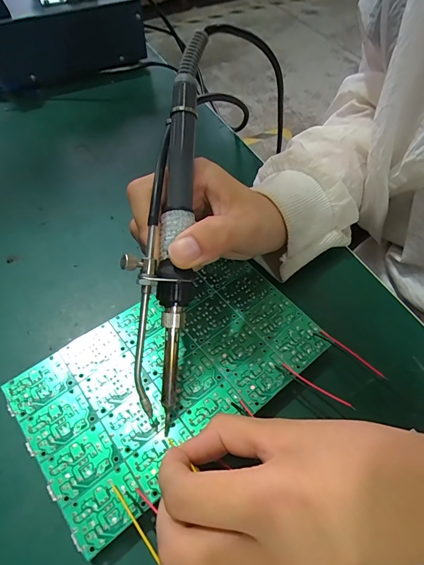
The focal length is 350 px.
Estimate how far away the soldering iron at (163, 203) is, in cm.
18.3
